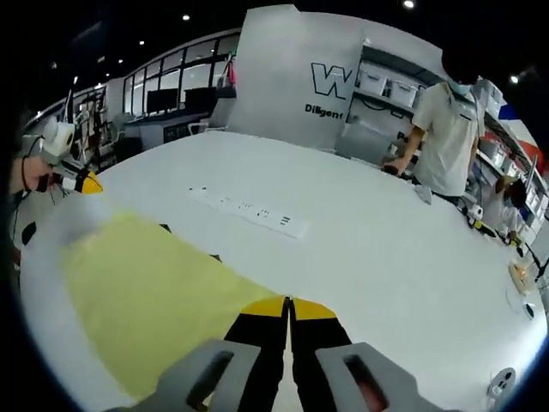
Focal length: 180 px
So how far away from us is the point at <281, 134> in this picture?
242.9 cm
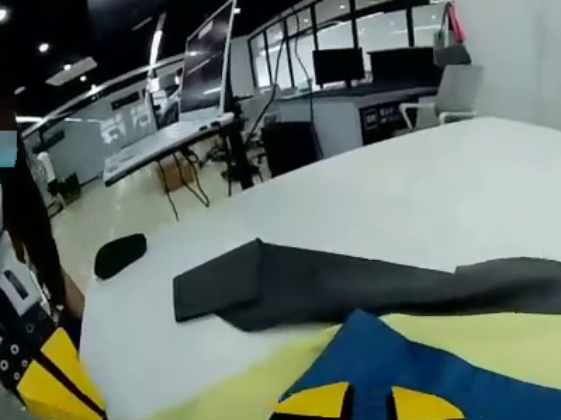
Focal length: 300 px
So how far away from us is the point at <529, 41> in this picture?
143.5 cm
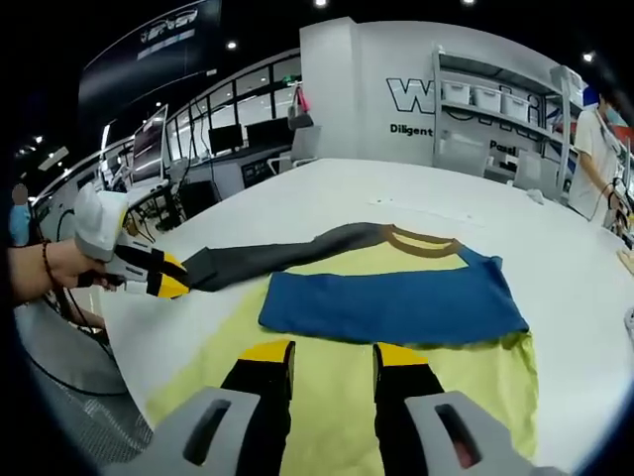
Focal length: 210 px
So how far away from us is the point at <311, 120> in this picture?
231.6 cm
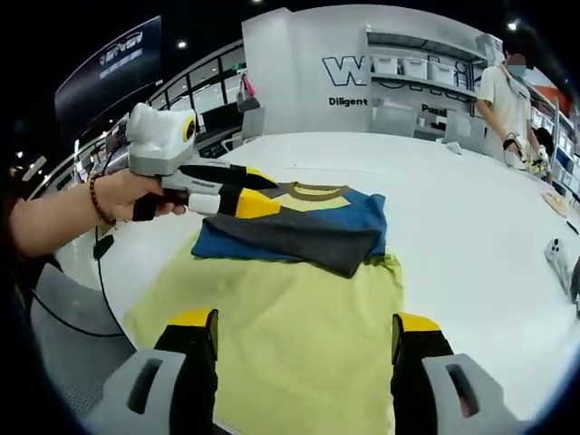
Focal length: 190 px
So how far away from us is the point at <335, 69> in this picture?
191.1 cm
